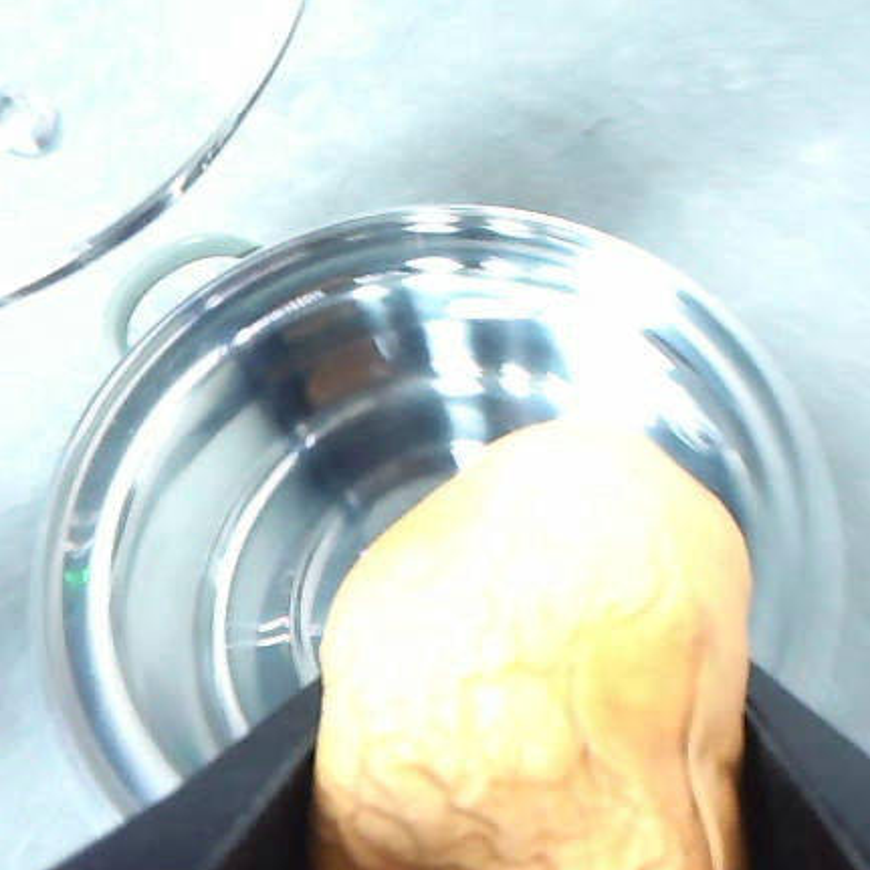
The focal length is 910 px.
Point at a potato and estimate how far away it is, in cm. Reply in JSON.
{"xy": [535, 691], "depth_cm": 8.5}
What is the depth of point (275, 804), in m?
0.087
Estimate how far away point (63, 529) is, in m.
0.296
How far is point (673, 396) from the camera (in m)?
0.317
